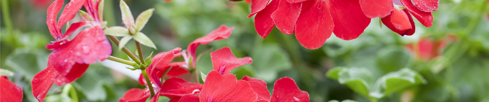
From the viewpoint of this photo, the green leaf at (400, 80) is 23.9 centimeters away.
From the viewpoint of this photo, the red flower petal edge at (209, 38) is 19.0 centimeters away.
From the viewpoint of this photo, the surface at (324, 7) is 16.3 centimeters away.
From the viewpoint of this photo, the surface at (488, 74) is 33.0 centimeters away.
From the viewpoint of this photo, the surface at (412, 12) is 16.0 centimeters away.
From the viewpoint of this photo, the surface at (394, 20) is 15.6 centimeters away.
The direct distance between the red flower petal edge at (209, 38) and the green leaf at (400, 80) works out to 11.5 centimeters.
